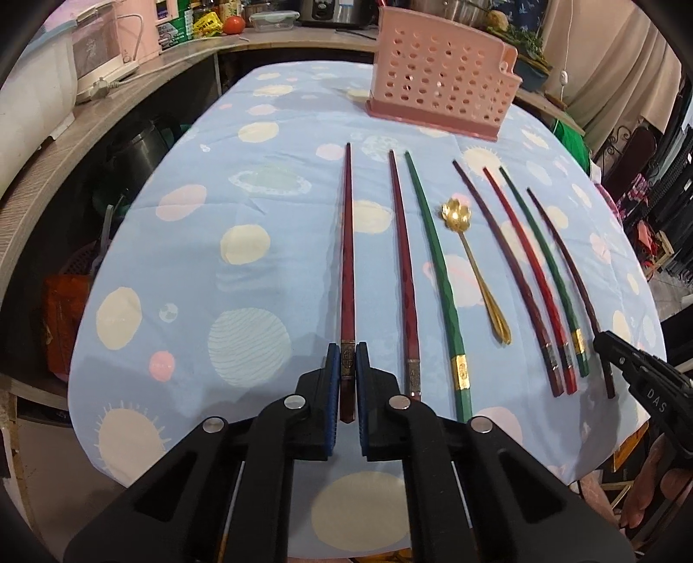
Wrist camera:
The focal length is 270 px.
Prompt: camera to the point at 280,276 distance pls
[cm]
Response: It's 16.1 centimetres away.

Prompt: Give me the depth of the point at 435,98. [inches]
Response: Roughly 9.7 inches from the viewpoint.

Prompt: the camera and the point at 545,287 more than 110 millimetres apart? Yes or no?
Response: Yes.

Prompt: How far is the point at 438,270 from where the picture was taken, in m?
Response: That's 0.174 metres.

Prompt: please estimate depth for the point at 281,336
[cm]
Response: The camera is 14.3 centimetres from the point at 281,336.

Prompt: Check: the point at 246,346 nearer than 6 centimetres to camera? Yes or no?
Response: No.

